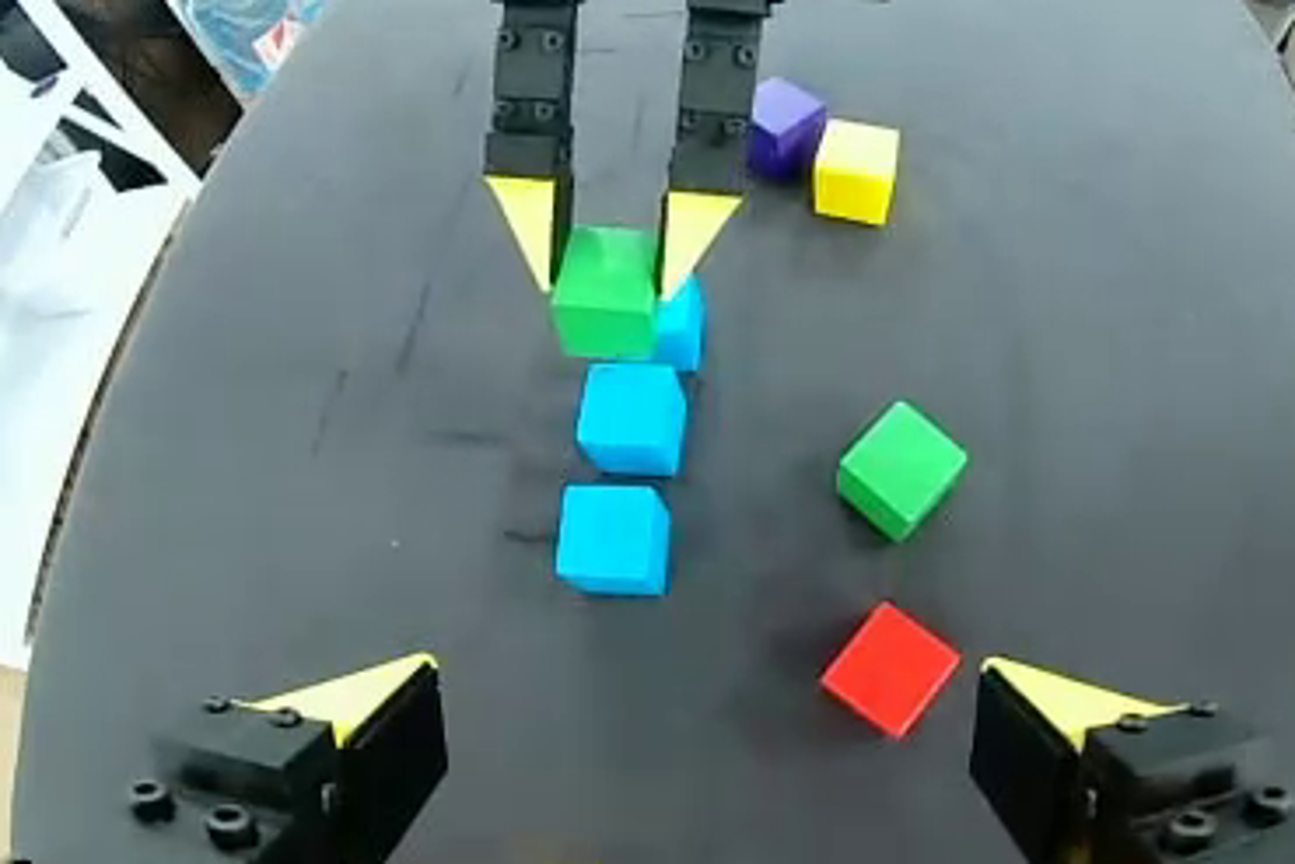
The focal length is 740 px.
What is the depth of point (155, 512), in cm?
28.8
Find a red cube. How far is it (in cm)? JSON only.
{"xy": [894, 666], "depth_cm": 20.1}
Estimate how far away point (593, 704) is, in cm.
23.4
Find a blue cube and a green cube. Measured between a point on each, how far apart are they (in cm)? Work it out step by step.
Blue cube: pixel (614, 543), depth: about 22.7 cm
Green cube: pixel (901, 470), depth: about 22.6 cm
Offset in the image plane: about 9.3 cm
Depth offset = 22.7 - 22.6 = 0.1 cm
Total distance = sqrt(offset in the image plane^2 + depth offset^2) = sqrt(9.3^2 + 0.1^2) = 9.3 cm
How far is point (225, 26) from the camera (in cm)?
147.0
